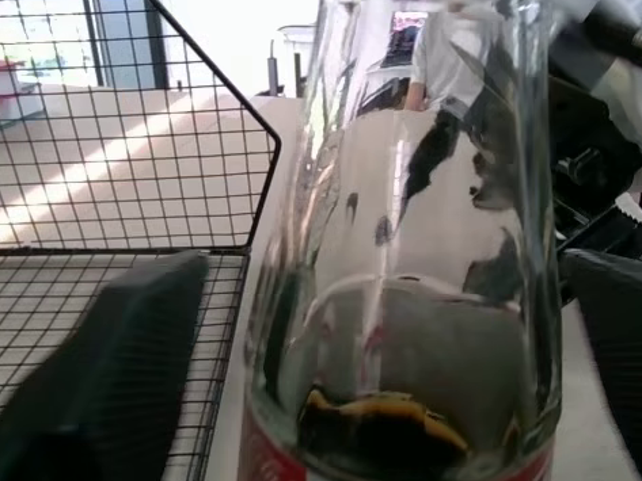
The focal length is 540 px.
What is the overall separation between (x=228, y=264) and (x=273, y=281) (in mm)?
246

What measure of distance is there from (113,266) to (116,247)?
25 millimetres

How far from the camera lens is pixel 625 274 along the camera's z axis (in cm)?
8.3

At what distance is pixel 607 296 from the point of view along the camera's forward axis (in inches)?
3.35

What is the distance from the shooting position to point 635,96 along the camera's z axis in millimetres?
177

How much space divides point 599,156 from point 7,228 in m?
0.38

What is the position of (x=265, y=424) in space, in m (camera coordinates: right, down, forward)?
(-0.009, 0.029, 0.086)

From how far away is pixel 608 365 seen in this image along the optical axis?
3.19 inches

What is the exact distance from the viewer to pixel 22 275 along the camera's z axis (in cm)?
33.2

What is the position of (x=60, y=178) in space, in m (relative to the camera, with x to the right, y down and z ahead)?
(-0.222, -0.053, 0.461)

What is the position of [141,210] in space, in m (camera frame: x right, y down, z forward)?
(-0.132, -0.022, 0.399)

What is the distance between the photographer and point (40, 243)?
14.43 inches

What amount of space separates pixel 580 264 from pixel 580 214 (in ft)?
0.39

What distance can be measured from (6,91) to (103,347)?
2.109ft

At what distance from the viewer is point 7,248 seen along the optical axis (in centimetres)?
36.2

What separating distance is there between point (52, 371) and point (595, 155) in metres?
0.19

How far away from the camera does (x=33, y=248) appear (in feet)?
1.18

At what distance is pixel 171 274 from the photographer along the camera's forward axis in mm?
84
